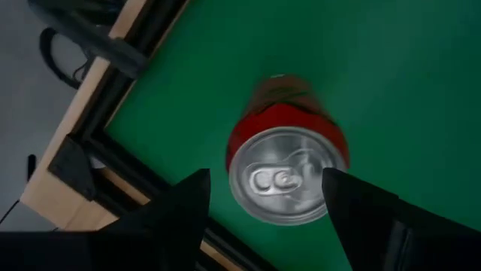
Figure out if the end effector must move up or down in its own image frame to point at the can. Reply in plain English.
Answer: Nudge it up.
depth of the can
Round it. Reply in plain English.
Answer: Approximately 0.12 metres.
I'm aiming for the can: left or right from here? Reply in plain English.
Answer: Looks like right.
